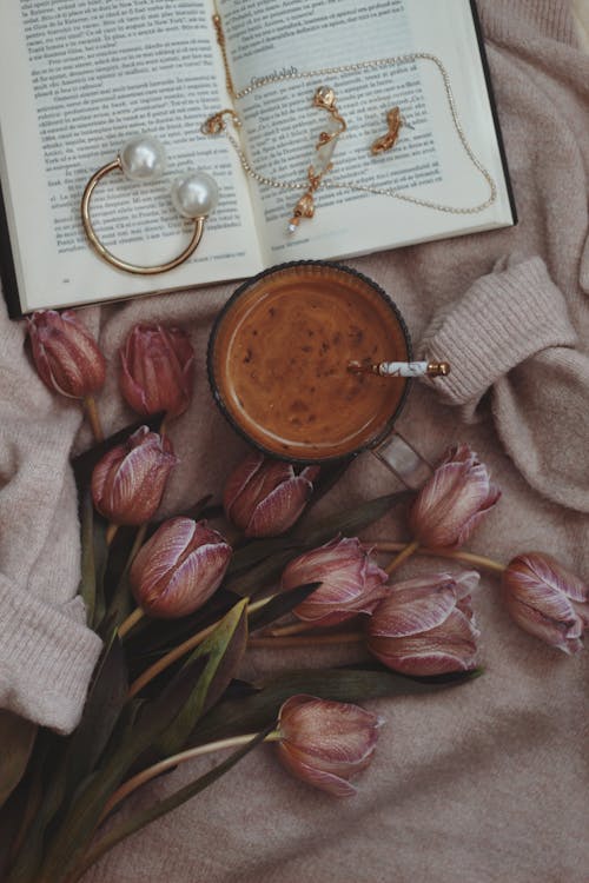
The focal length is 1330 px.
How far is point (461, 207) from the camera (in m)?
0.636
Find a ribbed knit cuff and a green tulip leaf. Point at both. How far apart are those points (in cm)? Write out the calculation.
Ribbed knit cuff: pixel (496, 330), depth ≈ 61.3 cm
Green tulip leaf: pixel (312, 685), depth ≈ 57.5 cm
Offset across the image ≈ 17.9 cm
Depth offset = 61.3 - 57.5 = 3.8 cm
Straight-line distance = sqrt(offset across the image^2 + depth offset^2) = sqrt(17.9^2 + 3.8^2) = 18.3 cm
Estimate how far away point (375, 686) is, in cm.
58.5
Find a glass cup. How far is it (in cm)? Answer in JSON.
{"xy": [311, 366], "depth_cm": 61.2}
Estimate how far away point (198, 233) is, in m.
0.628
